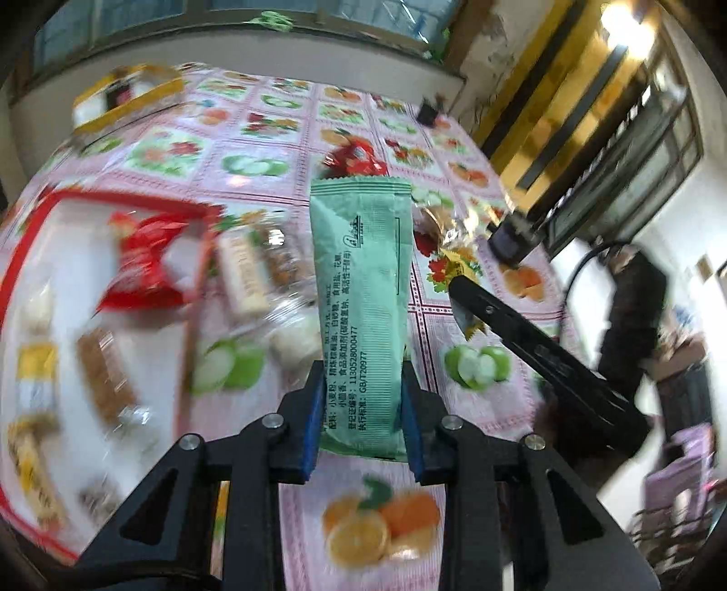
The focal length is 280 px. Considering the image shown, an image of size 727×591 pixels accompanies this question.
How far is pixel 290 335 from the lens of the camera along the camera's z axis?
210 millimetres

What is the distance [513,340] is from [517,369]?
0.163 metres

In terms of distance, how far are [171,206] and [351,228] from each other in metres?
0.176

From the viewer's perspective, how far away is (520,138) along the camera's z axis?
1.043 meters

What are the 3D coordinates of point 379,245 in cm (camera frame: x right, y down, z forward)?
(0.8, -2.4, 11.8)

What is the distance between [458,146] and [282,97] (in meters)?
0.388

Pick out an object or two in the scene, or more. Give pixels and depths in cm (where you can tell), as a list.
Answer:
- long green snack packet (364, 273): 11.4 cm
- red packet (141, 259): 14.2 cm
- red tray (27, 255)
- yellow box (127, 91)
- cream bar (241, 273): 20.6 cm

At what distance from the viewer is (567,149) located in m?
1.034

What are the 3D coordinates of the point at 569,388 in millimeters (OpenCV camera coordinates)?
(101, 43, 103)

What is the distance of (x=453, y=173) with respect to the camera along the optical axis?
44.4 cm

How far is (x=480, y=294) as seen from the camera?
0.571 feet

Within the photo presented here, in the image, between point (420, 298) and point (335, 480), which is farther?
point (420, 298)

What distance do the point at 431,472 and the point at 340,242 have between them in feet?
0.303

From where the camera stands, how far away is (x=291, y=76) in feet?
3.025

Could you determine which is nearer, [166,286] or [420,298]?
[166,286]

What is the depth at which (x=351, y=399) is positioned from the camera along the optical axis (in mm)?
104

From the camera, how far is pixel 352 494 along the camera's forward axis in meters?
0.158

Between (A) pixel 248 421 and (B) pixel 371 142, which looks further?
(B) pixel 371 142
